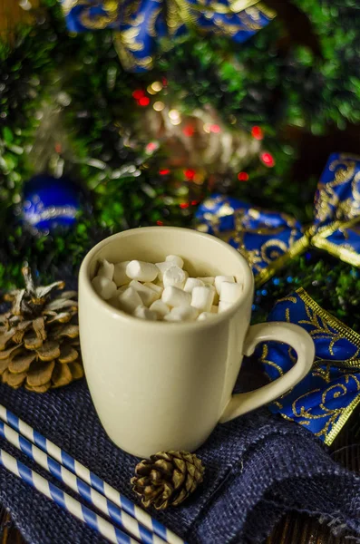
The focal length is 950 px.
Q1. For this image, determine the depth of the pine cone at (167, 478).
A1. 46.5 centimetres, roughly.

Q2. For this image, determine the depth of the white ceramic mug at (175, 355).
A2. 44.1 centimetres, roughly.

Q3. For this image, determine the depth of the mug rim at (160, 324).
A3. 43.4 centimetres, roughly.

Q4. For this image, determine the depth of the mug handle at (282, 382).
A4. 48.3 centimetres, roughly.

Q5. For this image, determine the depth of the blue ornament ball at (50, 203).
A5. 60.0 centimetres, roughly.

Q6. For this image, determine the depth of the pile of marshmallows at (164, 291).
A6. 47.2 centimetres, roughly.

